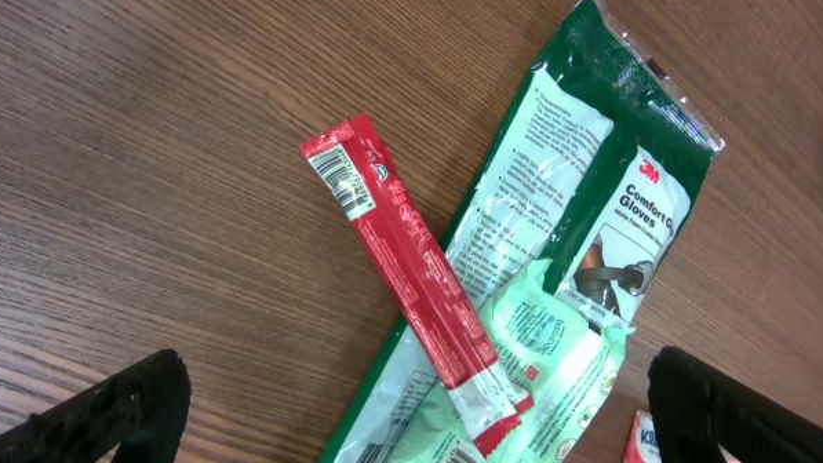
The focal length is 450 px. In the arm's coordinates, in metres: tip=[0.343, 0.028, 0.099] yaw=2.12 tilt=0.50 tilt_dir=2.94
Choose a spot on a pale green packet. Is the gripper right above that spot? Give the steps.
Pale green packet: at (563, 360)
Where the gripper would land: (330, 267)
Error right in the picture ≈ 0.099 m
Error up in the picture ≈ -0.042 m
Picture right, in the arm's axes = (cos(yaw), sin(yaw)) = (cos(2.12), sin(2.12)) = (-0.522, 0.853)
Picture up, in the arm's axes = (-sin(yaw), cos(yaw)) = (-0.853, -0.522)
Move = error right · picture right + error up · picture up = 0.099 · (-0.522, 0.853) + (-0.042) · (-0.853, -0.522) = (-0.016, 0.106) m
Target = tip + move = (0.343, 0.028) + (-0.016, 0.106) = (0.327, 0.134) m
Length of the move = √((-0.016)² + 0.106²) = 0.107 m
Lined up (within 0.02 m)? 0.107 ≥ 0.02, so no
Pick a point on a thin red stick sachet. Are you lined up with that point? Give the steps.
Thin red stick sachet: at (348, 155)
Where the gripper would land: (330, 267)
Error right in the picture ≈ 0.007 m
Error up in the picture ≈ 0.050 m
Picture right, in the arm's axes = (cos(yaw), sin(yaw)) = (cos(2.12), sin(2.12)) = (-0.522, 0.853)
Picture up, in the arm's axes = (-sin(yaw), cos(yaw)) = (-0.853, -0.522)
Move = error right · picture right + error up · picture up = 0.007 · (-0.522, 0.853) + 0.050 · (-0.853, -0.522) = (-0.046, -0.020) m
Target = tip + move = (0.343, 0.028) + (-0.046, -0.020) = (0.297, 0.008) m
Length of the move = √((-0.046)² + (-0.020)²) = 0.050 m
Lined up (within 0.02 m)? 0.050 ≥ 0.02, so no
